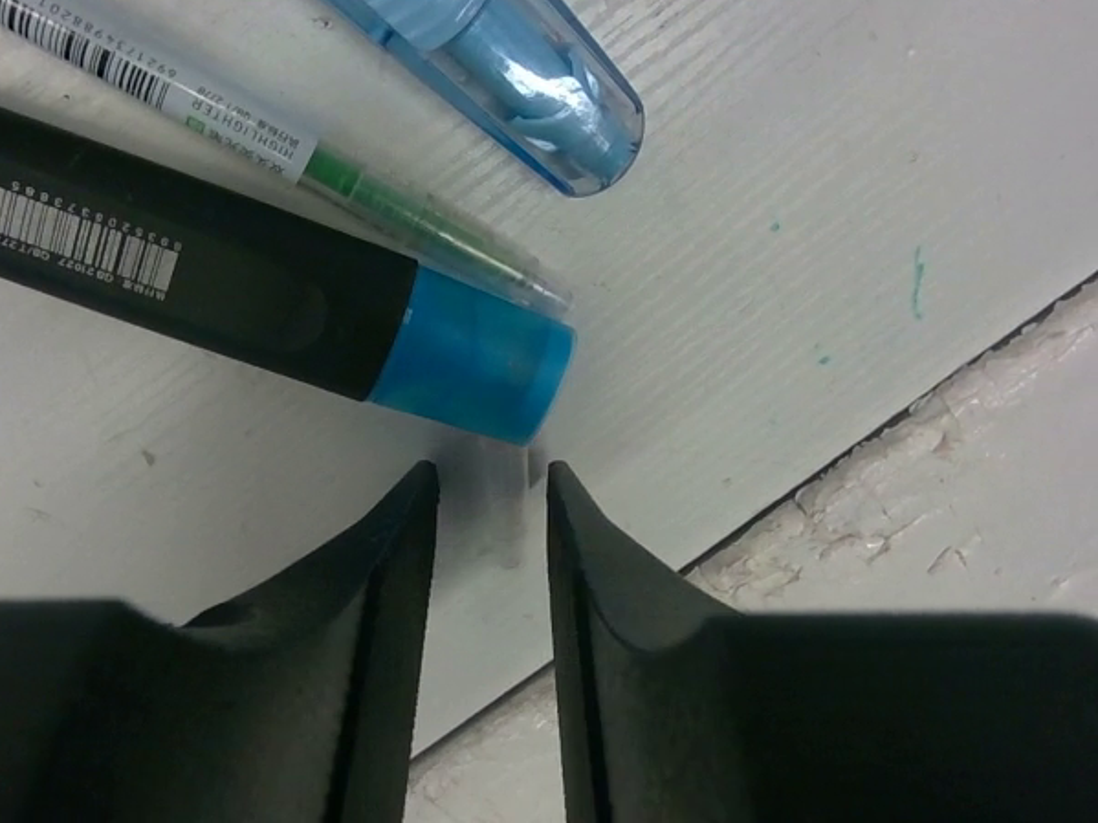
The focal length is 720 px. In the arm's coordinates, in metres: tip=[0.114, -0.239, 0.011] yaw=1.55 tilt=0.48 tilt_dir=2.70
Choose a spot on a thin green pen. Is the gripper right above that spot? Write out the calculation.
Thin green pen: at (200, 98)
Where the gripper would land: (477, 488)
Offset right in the image ≈ -0.043 m
Offset up in the image ≈ 0.078 m
Image right, in the arm's axes = (cos(yaw), sin(yaw)) = (cos(1.55), sin(1.55)) = (0.021, 1.000)
Image up, in the arm's axes = (-sin(yaw), cos(yaw)) = (-1.000, 0.021)
Move = offset right × image right + offset up × image up = -0.043 × (0.021, 1.000) + 0.078 × (-1.000, 0.021) = (-0.079, -0.041) m
New position = tip + move = (0.114, -0.239) + (-0.079, -0.041) = (0.035, -0.280) m
Distance to move = √((-0.079)² + (-0.041)²) = 0.089 m
Lined up (within 0.02 m)? 0.089 ≥ 0.02, so no
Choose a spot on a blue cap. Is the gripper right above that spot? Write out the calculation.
Blue cap: at (475, 354)
Where the gripper would land: (477, 488)
Offset right in the image ≈ -0.003 m
Offset up in the image ≈ 0.037 m
Image right, in the arm's axes = (cos(yaw), sin(yaw)) = (cos(1.55), sin(1.55)) = (0.021, 1.000)
Image up, in the arm's axes = (-sin(yaw), cos(yaw)) = (-1.000, 0.021)
Move = offset right × image right + offset up × image up = -0.003 × (0.021, 1.000) + 0.037 × (-1.000, 0.021) = (-0.037, -0.002) m
New position = tip + move = (0.114, -0.239) + (-0.037, -0.002) = (0.077, -0.241) m
Distance to move = √((-0.037)² + (-0.002)²) = 0.037 m
Lined up (within 0.02 m)? 0.037 ≥ 0.02, so no
